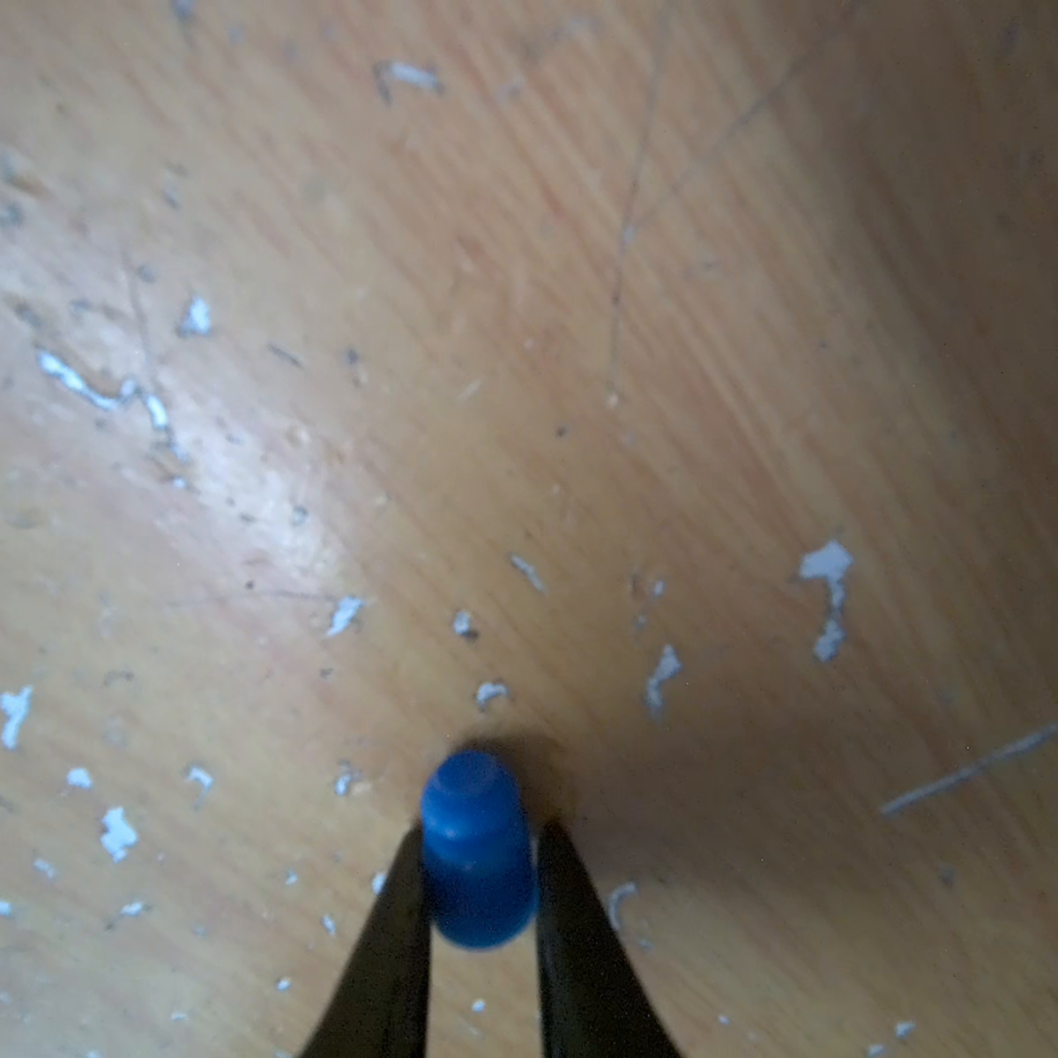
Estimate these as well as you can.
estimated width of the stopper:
0.6 inches
